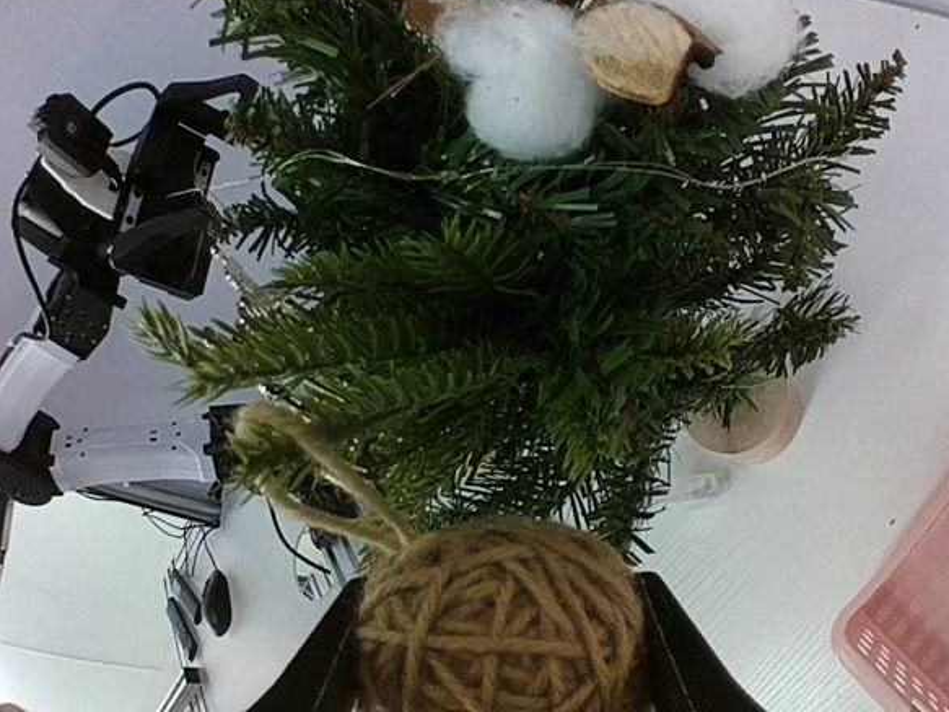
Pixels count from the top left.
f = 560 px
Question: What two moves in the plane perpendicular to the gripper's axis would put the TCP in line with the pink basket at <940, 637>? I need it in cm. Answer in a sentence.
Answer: The alignment correction needed for the pink basket at <940, 637> in the tool frame is 25.6cm right and 17.8cm down.

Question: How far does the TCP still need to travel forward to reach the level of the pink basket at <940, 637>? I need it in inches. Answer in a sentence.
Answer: The axial distance from the jaws to the pink basket at <940, 637> is 2.2in.

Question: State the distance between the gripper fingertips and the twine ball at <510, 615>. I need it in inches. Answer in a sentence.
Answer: Measured at the fingertips, my distance to the twine ball at <510, 615> is 1.0in.

